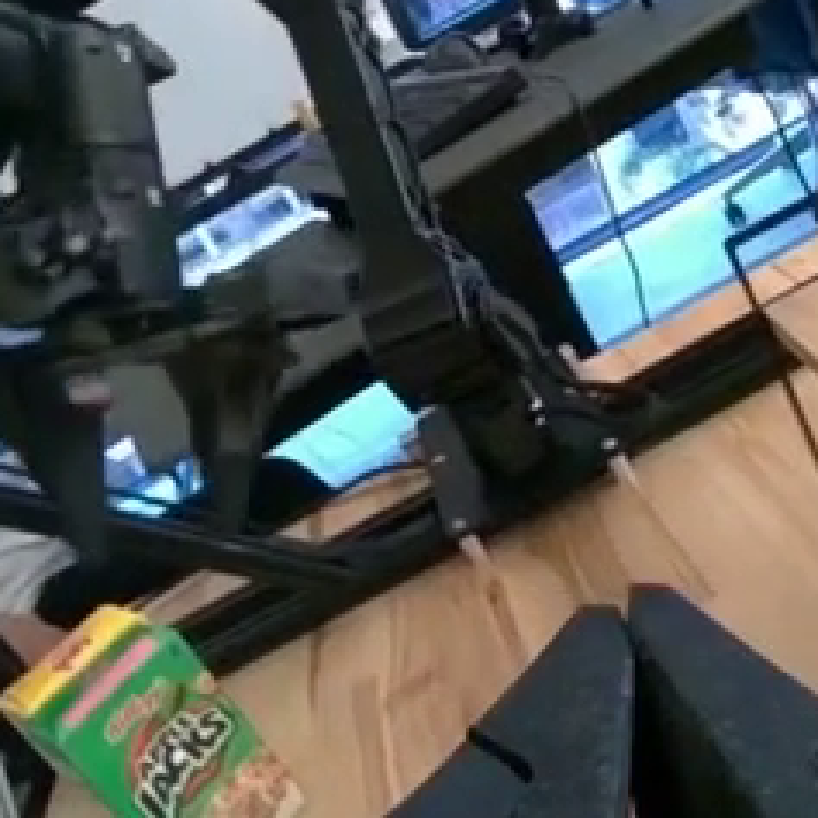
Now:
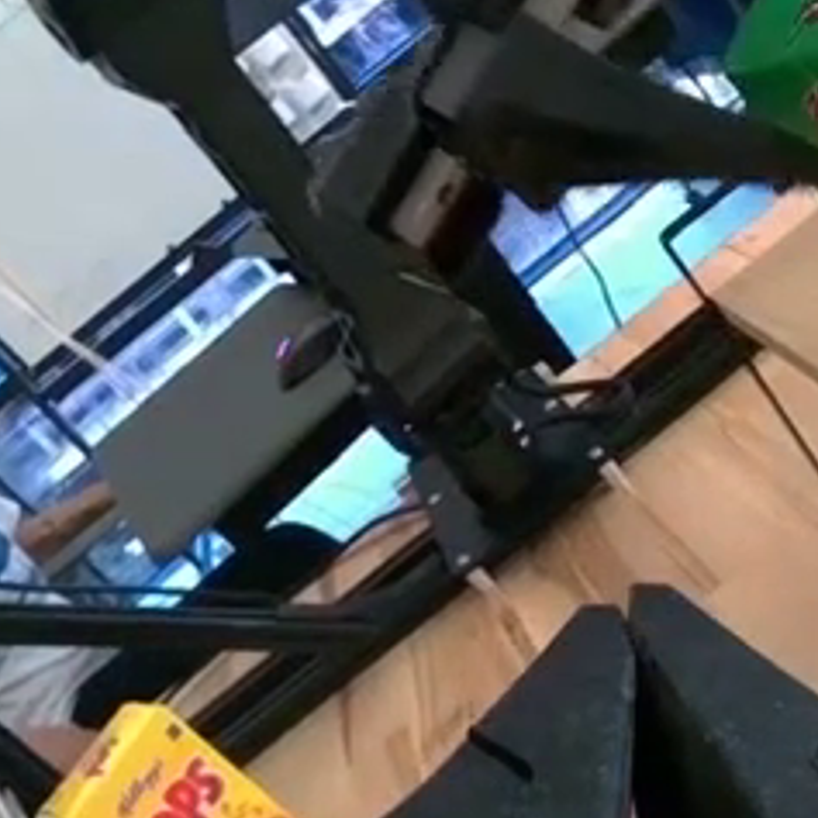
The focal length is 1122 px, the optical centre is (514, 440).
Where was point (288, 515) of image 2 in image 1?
[282, 450]
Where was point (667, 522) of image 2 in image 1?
[669, 526]
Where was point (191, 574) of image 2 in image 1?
[173, 487]
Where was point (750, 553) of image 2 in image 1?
[747, 570]
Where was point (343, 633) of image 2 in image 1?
[326, 574]
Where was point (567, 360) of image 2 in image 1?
[591, 348]
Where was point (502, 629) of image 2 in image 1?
[486, 599]
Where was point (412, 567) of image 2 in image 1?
[406, 523]
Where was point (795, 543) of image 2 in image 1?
[796, 568]
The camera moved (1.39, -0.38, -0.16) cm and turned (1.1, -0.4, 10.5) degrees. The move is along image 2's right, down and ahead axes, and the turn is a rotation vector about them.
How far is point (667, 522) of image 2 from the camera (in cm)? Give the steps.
In image 1: (669, 526)
Lens distortion: small
Corrected for the turn = (669, 526) rotated by (-1.1, 0.4, -10.5) degrees = (692, 517)
Shift in x = 692 − 667 = 25 px
Pixels from centre = 692 − 514 = 178 px
Depth = (focal length × move right − pixels from centre × move ahead) / shift = (1122 × 1.39 − 178 × (-0.16)) / 25 = (1559.58 − (-28.48)) / 25 = 1588.06 / 25 = 63.5 cm
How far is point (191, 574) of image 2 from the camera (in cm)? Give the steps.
In image 1: (173, 487)
Lens distortion: small
Corrected for the turn = (173, 487) rotated by (-1.1, 0.4, -10.5) degrees = (197, 569)
Shift in x = 197 − 191 = 6 px, too small to triangulate
Depth ≈ 100.6 cm
